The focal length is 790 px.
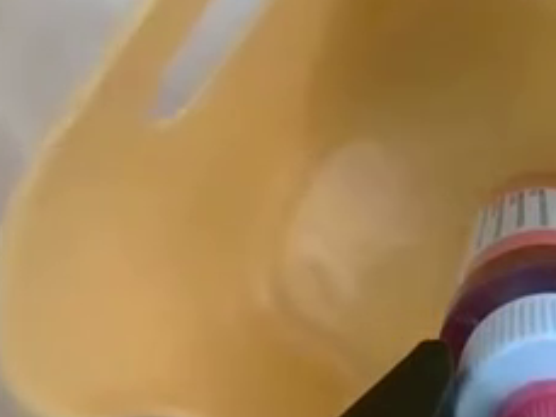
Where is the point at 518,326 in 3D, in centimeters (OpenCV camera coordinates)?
(3.1, 1.5, 9.7)

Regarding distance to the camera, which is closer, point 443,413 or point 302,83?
point 443,413

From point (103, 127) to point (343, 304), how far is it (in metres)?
0.083

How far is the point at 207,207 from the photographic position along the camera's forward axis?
0.186 meters

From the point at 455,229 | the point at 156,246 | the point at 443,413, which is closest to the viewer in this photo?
the point at 443,413

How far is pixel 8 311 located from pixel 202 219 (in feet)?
0.176

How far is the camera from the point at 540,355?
0.092m

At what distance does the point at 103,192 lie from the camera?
15.3cm

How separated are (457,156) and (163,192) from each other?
0.072 m

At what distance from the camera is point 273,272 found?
0.207 m

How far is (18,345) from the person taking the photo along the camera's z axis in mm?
143

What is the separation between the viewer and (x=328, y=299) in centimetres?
20.4

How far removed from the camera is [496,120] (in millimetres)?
191

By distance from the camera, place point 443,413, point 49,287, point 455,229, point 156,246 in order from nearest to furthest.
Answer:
point 443,413 < point 49,287 < point 156,246 < point 455,229

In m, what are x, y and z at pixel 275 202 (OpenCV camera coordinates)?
(0.000, -0.001, 0.204)

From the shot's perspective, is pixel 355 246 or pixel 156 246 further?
pixel 355 246

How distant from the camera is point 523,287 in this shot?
0.108 metres

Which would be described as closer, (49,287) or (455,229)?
(49,287)

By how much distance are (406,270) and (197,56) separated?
74 millimetres

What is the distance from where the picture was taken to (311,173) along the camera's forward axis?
8.05 inches

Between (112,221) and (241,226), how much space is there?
0.048 m

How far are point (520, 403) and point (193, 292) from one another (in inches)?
4.34

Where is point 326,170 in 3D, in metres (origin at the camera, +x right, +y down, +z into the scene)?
(0.013, -0.009, 0.204)
